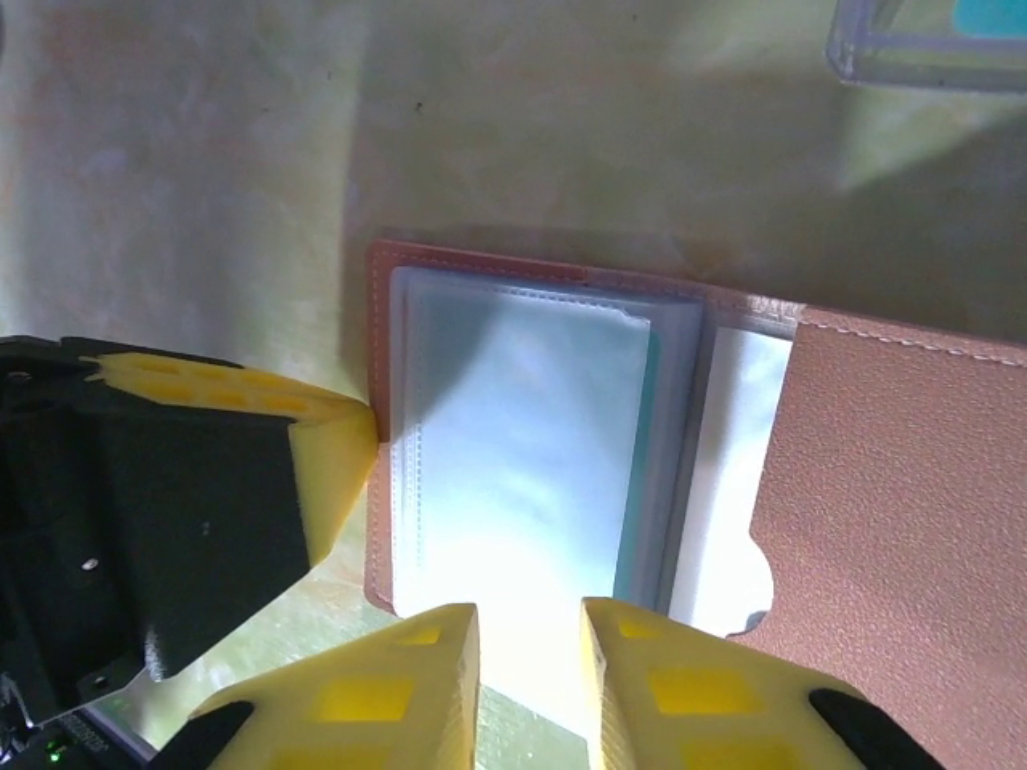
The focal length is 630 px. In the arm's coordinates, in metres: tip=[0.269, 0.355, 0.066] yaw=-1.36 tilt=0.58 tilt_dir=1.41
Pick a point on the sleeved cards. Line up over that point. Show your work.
Sleeved cards: at (639, 457)
Spot straight below the gripper: (624, 533)
Error right in the picture ≈ 0.003 m
Error up in the picture ≈ 0.017 m
Picture right, in the arm's axes = (cos(yaw), sin(yaw)) = (cos(-1.36), sin(-1.36)) = (0.209, -0.978)
Picture up, in the arm's axes = (-sin(yaw), cos(yaw)) = (0.978, 0.209)
Move = error right * picture right + error up * picture up = 0.003 * (0.209, -0.978) + 0.017 * (0.978, 0.209) = (0.017, 0.001) m
New position = tip + move = (0.269, 0.355) + (0.017, 0.001) = (0.286, 0.356) m
Length of the move = sqrt(0.017^2 + 0.001^2) = 0.017 m
Lined up before the move (within 0.02 m)? 0.017 < 0.02, so yes
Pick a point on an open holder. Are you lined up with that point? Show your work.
Open holder: at (899, 482)
Spot straight below the gripper: (624, 533)
Error right in the picture ≈ 0.044 m
Error up in the picture ≈ 0.019 m
Picture right, in the arm's axes = (cos(yaw), sin(yaw)) = (cos(-1.36), sin(-1.36)) = (0.209, -0.978)
Picture up, in the arm's axes = (-sin(yaw), cos(yaw)) = (0.978, 0.209)
Move = error right * picture right + error up * picture up = 0.044 * (0.209, -0.978) + 0.019 * (0.978, 0.209) = (0.028, -0.039) m
New position = tip + move = (0.269, 0.355) + (0.028, -0.039) = (0.297, 0.316) m
Length of the move = sqrt(0.028^2 + (-0.039)^2) = 0.048 m
Lined up (within 0.02 m)? 0.048 >= 0.02, so no
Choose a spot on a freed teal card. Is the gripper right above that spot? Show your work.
Freed teal card: at (981, 24)
Spot straight below the gripper: (624, 533)
Error right in the picture ≈ 0.048 m
Error up in the picture ≈ 0.086 m
Picture right, in the arm's axes = (cos(yaw), sin(yaw)) = (cos(-1.36), sin(-1.36)) = (0.209, -0.978)
Picture up, in the arm's axes = (-sin(yaw), cos(yaw)) = (0.978, 0.209)
Move = error right * picture right + error up * picture up = 0.048 * (0.209, -0.978) + 0.086 * (0.978, 0.209) = (0.094, -0.029) m
New position = tip + move = (0.269, 0.355) + (0.094, -0.029) = (0.363, 0.326) m
Length of the move = sqrt(0.094^2 + (-0.029)^2) = 0.098 m
Lined up (within 0.02 m)? 0.098 >= 0.02, so no
